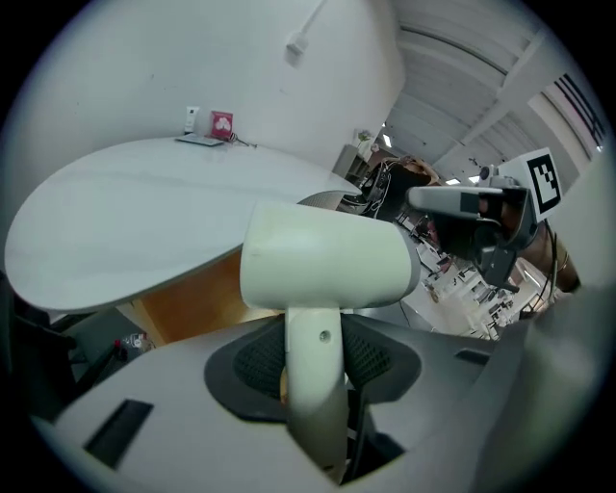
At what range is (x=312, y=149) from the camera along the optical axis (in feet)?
3.175

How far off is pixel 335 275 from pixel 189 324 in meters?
0.336

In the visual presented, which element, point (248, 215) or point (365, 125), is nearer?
point (248, 215)

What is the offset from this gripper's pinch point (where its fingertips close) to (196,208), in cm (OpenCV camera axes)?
(-13.3, -9.4, 3.0)

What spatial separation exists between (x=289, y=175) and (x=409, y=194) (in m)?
0.326

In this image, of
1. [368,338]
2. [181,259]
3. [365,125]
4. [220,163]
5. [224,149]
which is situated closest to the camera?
[368,338]

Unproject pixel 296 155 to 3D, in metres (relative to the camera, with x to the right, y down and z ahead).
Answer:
(-0.070, -0.602, 0.896)

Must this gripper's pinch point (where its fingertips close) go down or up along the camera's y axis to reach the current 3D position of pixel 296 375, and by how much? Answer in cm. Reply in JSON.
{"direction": "down", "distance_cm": 2.1}

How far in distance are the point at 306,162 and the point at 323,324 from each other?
894 mm

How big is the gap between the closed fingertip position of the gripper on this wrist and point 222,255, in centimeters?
9.2

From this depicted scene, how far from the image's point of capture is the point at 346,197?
1610mm

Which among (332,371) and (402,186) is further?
(402,186)

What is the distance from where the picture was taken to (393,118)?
8.214 feet

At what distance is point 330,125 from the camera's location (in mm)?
927

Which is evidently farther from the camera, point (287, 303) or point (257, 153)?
point (257, 153)

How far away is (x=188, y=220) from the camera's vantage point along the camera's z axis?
12.2 centimetres

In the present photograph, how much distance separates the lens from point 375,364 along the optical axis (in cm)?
5.5

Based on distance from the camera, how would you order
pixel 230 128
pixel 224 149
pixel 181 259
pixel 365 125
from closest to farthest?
pixel 181 259 → pixel 224 149 → pixel 230 128 → pixel 365 125

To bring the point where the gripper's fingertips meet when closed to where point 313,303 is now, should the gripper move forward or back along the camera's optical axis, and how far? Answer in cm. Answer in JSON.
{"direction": "back", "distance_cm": 3.0}

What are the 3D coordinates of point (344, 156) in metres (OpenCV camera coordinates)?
(0.377, -0.899, 1.335)

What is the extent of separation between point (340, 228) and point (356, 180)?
1.980 metres

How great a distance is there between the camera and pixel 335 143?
1.127m

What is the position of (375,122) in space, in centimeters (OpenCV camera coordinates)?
(84.6, -150.0, 138.5)

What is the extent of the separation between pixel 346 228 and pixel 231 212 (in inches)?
5.51

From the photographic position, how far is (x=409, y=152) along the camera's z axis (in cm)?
330.4

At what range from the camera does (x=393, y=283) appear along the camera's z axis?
85mm

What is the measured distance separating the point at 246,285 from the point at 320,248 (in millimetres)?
44
